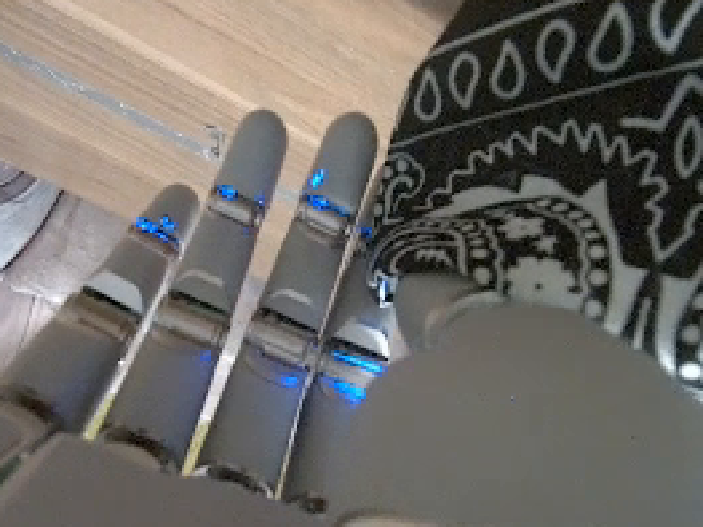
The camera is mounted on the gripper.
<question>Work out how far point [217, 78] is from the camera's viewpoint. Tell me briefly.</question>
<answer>Point [217, 78] lies at roughly 27 centimeters from the camera.</answer>
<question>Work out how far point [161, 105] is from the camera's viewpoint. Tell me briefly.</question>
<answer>Point [161, 105] lies at roughly 32 centimeters from the camera.</answer>
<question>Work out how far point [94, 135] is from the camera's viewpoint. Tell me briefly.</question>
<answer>Point [94, 135] lies at roughly 39 centimeters from the camera.</answer>
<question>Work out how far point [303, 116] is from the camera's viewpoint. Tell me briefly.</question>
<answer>Point [303, 116] lies at roughly 28 centimeters from the camera.</answer>
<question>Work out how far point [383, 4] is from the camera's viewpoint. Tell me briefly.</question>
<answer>Point [383, 4] lies at roughly 20 centimeters from the camera.</answer>
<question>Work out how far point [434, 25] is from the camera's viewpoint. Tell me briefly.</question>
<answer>Point [434, 25] lies at roughly 20 centimeters from the camera.</answer>
